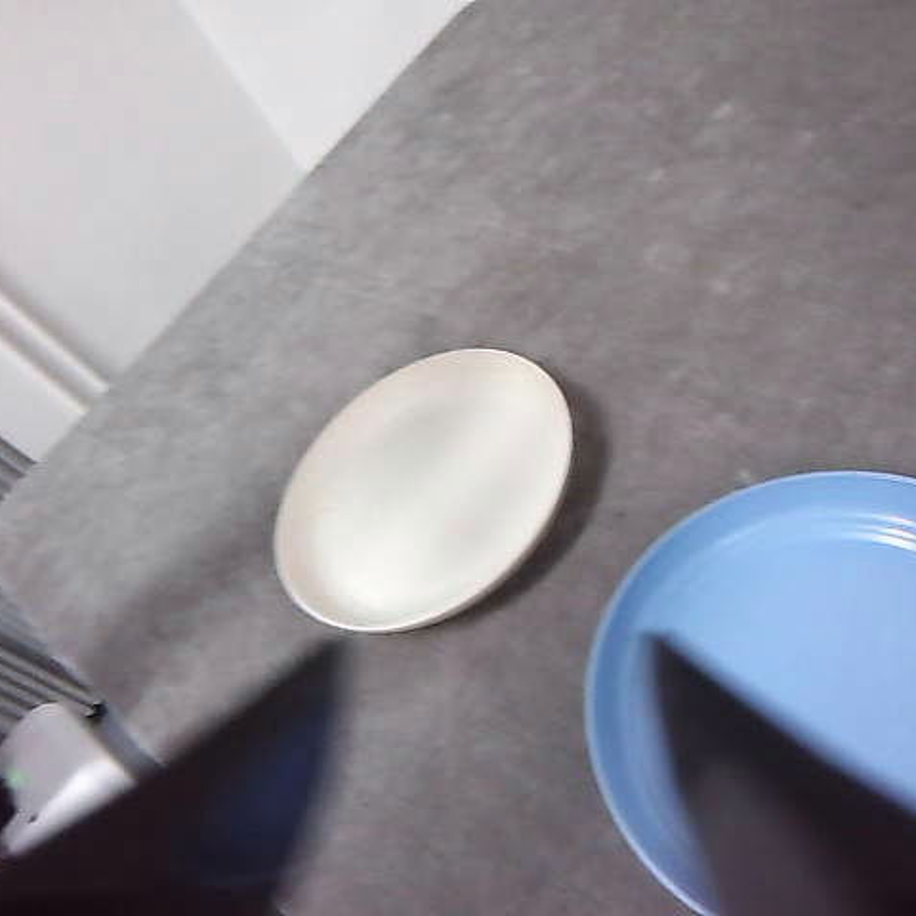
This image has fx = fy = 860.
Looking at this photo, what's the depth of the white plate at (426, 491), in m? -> 0.527 m
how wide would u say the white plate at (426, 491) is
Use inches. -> 7.7 in
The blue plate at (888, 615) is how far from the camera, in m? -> 0.364 m
